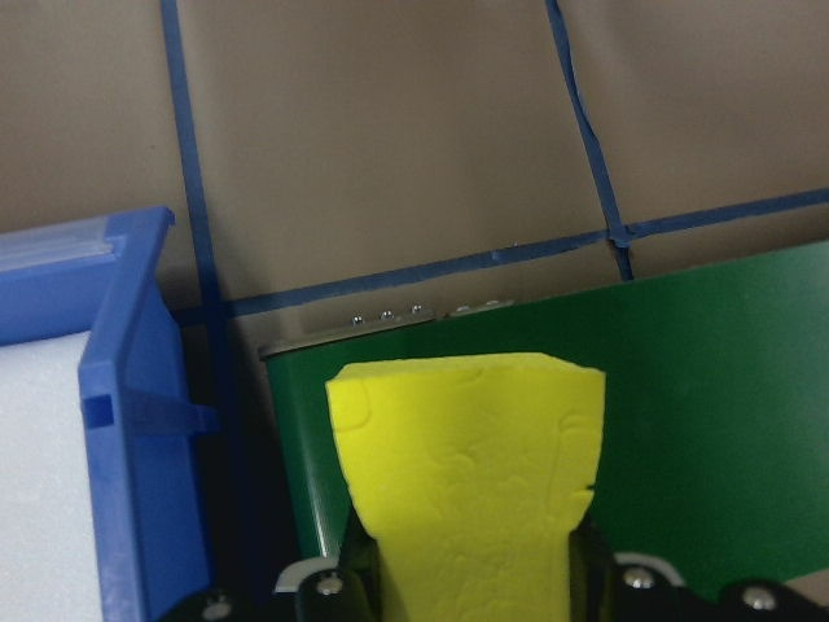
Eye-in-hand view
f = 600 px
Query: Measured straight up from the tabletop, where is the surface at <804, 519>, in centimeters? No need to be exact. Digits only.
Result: 7
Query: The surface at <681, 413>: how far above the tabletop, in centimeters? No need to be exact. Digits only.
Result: 7
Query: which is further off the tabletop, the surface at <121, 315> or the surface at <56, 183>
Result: surface at <121, 315>
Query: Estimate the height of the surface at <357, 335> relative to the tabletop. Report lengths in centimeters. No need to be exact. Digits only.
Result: 7
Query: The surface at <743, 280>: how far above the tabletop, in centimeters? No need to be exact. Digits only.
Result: 7
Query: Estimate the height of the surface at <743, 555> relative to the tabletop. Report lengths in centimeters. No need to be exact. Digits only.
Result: 7
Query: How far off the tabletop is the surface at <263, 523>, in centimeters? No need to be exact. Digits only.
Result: 0
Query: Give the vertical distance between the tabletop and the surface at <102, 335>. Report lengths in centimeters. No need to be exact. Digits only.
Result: 13
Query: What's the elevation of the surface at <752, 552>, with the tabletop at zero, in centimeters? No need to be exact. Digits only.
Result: 7
